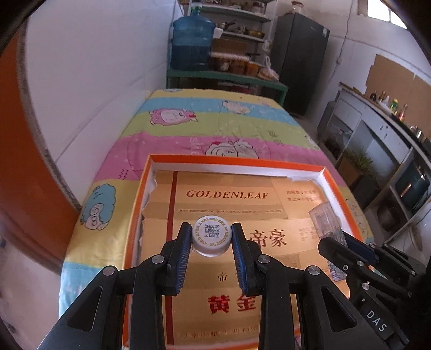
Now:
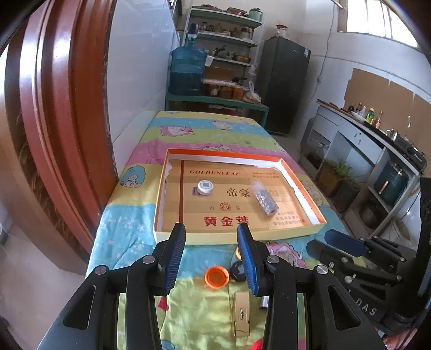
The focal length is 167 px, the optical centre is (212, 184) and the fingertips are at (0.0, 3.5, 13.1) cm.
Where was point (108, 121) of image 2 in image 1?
[39, 129]
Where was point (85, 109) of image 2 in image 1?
out of view
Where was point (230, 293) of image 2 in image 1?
out of view
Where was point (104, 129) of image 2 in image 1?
[36, 145]
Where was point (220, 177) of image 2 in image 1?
[238, 205]
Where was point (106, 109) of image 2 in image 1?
[32, 113]
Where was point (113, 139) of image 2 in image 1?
[57, 152]
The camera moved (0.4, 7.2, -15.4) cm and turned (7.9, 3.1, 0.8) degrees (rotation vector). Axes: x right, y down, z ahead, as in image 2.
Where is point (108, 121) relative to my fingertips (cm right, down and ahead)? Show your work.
In image 1: (39, 129)
Lens distortion: too large to triangulate
Depth ≈ 24.2 cm
Right of the camera ≈ -18.7 cm
Down from the camera ≈ -11.5 cm
From the fingertips = (right, down, depth) - fingertips = (-18.7, -11.5, 24.2) - (0.0, 3.5, 13.1) = (-18.7, -15.0, 11.1) cm
If I closed now, would that point be between the fingertips? no
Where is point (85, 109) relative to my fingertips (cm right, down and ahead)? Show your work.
In image 1: out of view, so can't triangulate
Depth ≈ 16.5 cm
Right of the camera ≈ -17.8 cm
Down from the camera ≈ -10.6 cm
From the fingertips = (right, down, depth) - fingertips = (-17.8, -10.6, 16.5) - (0.0, 3.5, 13.1) = (-17.8, -14.1, 3.4) cm
If I closed now, would that point be between the fingertips? no
